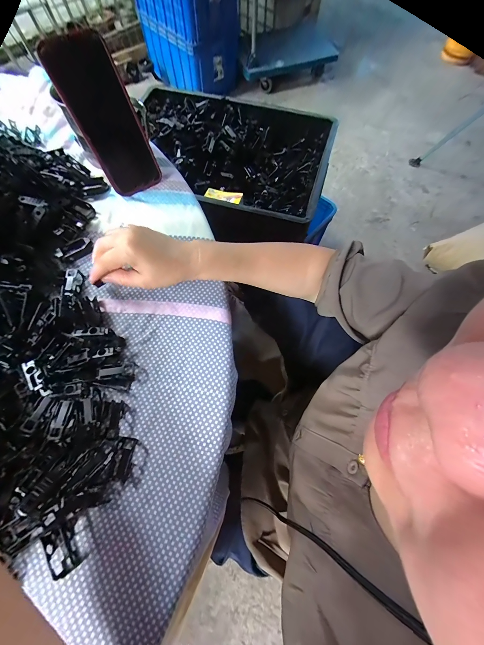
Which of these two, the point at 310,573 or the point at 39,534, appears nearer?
the point at 310,573

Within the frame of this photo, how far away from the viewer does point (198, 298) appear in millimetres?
315

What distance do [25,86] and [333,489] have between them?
84.3cm

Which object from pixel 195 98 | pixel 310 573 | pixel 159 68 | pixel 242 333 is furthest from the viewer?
pixel 159 68

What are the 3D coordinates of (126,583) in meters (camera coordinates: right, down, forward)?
(-0.104, 0.235, 0.215)

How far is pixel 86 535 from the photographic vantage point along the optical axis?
22.5cm

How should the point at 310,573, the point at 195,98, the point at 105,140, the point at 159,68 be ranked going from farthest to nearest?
the point at 159,68
the point at 195,98
the point at 105,140
the point at 310,573

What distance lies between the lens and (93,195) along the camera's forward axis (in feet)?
1.215

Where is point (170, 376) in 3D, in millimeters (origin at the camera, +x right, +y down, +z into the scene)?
(-84, 63, 279)

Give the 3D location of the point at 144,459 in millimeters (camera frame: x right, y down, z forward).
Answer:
(-101, 143, 249)

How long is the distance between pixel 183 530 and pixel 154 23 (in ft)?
9.053

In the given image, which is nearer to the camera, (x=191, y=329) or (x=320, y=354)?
(x=191, y=329)

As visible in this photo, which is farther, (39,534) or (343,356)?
(343,356)

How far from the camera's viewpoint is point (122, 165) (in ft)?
1.158

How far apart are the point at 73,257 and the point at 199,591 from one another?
1.158 metres

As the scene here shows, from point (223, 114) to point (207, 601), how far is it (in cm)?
162.6

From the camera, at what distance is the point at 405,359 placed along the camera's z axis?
0.219 metres

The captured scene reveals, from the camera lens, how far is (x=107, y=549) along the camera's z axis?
0.729ft

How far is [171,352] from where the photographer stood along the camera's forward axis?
0.289m

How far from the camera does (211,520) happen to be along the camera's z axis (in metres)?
0.385

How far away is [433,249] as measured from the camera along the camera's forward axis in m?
1.270

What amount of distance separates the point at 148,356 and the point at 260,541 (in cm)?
37.9

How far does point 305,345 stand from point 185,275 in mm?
253
